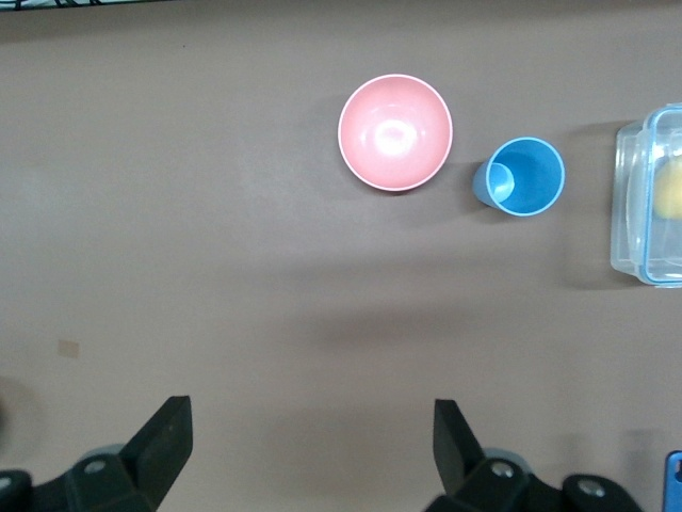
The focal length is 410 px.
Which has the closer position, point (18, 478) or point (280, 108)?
point (18, 478)

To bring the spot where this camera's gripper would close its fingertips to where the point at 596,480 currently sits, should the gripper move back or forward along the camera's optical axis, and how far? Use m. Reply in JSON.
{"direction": "back", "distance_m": 0.068}

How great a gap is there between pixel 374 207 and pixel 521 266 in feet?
0.699

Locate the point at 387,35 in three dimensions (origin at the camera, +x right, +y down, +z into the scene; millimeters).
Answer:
(56, -285, 526)

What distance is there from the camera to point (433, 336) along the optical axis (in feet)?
1.861

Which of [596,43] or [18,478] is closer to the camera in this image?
[18,478]

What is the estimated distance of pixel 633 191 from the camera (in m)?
0.492

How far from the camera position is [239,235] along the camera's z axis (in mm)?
561

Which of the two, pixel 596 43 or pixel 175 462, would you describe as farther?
pixel 596 43

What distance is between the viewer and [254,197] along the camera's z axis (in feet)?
1.820

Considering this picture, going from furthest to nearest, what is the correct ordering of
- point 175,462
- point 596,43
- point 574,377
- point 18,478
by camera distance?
point 574,377 → point 596,43 → point 175,462 → point 18,478

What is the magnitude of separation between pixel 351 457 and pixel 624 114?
1.943ft

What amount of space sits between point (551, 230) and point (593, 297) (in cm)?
10.8

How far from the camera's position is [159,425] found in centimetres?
12.6

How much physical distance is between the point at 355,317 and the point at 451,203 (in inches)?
7.90

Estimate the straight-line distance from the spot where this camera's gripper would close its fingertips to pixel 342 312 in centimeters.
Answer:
40.4

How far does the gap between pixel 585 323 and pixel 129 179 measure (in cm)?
65.2

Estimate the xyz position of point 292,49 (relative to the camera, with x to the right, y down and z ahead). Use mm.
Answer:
(-66, -270, 532)

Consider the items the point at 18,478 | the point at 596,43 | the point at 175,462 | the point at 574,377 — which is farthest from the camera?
the point at 574,377

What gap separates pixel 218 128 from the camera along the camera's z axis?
54.6 cm

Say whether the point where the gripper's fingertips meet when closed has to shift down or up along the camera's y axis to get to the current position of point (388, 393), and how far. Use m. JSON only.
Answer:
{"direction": "down", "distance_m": 0.130}

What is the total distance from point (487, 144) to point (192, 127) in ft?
1.281

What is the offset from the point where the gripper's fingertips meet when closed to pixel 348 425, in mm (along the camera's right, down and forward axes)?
(18, 179, 422)

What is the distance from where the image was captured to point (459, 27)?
52.2 centimetres

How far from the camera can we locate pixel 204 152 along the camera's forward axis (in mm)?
550

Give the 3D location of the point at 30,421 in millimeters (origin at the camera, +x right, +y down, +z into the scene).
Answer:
(-462, 242, 603)

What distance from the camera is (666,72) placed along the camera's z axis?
51.9 centimetres
